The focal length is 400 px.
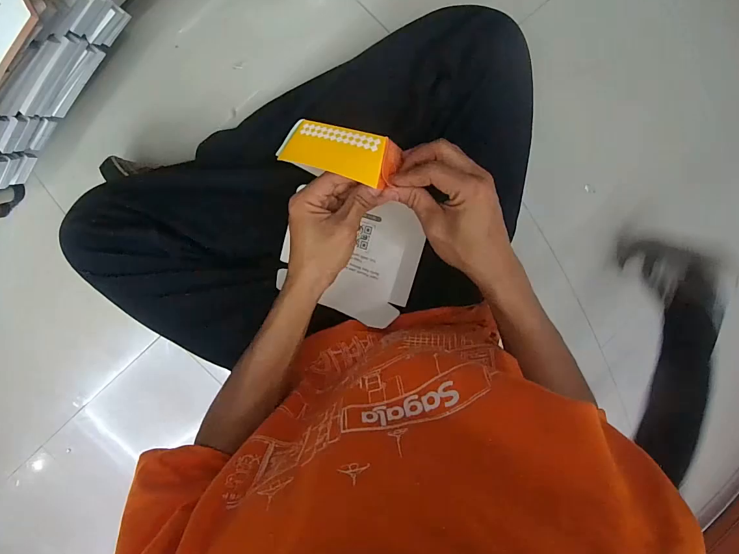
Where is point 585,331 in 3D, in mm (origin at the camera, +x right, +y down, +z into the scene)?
(435, 113, 706)

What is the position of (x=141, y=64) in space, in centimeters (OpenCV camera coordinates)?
(-35.8, -34.7, 50.1)

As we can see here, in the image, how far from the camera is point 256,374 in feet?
1.16

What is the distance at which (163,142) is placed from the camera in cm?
50.8

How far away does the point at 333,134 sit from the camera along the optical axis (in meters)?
0.35

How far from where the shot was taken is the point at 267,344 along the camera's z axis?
35.5 cm

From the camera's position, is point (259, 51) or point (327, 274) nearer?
point (327, 274)

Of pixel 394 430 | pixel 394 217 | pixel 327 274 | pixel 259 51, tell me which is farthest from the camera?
pixel 259 51

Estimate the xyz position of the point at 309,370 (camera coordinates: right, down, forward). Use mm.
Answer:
(-64, 105, 435)

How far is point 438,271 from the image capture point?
0.42 metres

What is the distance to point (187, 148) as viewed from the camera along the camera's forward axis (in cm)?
50.3

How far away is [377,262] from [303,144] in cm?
15.7

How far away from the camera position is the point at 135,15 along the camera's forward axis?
496mm

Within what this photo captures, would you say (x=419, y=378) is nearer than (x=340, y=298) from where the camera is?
Yes

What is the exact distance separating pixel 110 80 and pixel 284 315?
1.711 ft

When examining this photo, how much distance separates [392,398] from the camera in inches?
12.01

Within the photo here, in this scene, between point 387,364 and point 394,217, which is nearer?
point 387,364

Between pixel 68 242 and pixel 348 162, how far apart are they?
33.8 centimetres

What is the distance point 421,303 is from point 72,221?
1.350 ft

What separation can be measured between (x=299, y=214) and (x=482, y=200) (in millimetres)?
157

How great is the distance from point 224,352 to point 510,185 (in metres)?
0.41

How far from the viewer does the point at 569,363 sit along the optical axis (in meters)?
0.36

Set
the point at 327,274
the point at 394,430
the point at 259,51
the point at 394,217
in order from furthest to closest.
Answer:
the point at 259,51
the point at 394,217
the point at 327,274
the point at 394,430
